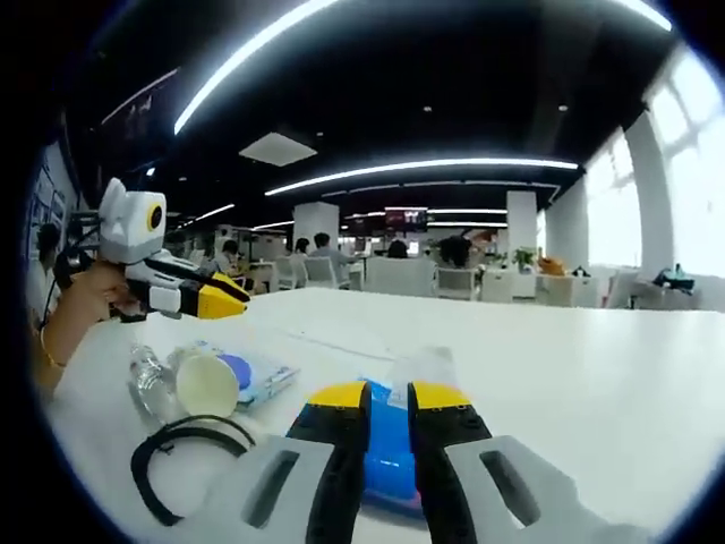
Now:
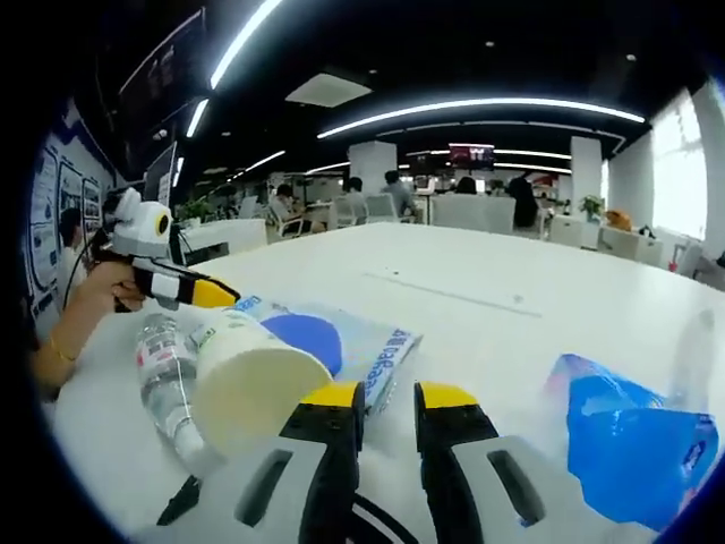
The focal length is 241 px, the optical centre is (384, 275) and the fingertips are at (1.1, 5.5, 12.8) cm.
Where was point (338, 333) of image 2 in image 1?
[250, 366]
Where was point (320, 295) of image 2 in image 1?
[249, 343]
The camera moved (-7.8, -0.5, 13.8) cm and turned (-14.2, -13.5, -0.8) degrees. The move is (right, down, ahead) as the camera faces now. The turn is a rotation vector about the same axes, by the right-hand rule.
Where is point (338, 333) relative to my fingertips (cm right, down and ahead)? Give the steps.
In image 1: (250, 366)
Lens distortion: too large to triangulate
Depth by eye ≈ 20.9 cm
Right of the camera ≈ -4.1 cm
Down from the camera ≈ 5.2 cm
From the fingertips = (right, down, depth) − fingertips = (-4.1, 5.2, 20.9) − (1.1, 5.5, 12.8) = (-5.2, -0.3, 8.1) cm
Between the fingers? no
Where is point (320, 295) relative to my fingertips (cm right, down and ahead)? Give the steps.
In image 1: (249, 343)
Lens distortion: too large to triangulate
Depth by eye ≈ 34.0 cm
Right of the camera ≈ -9.3 cm
Down from the camera ≈ 2.9 cm
From the fingertips = (right, down, depth) − fingertips = (-9.3, 2.9, 34.0) − (1.1, 5.5, 12.8) = (-10.4, -2.6, 21.2) cm
Between the fingers? no
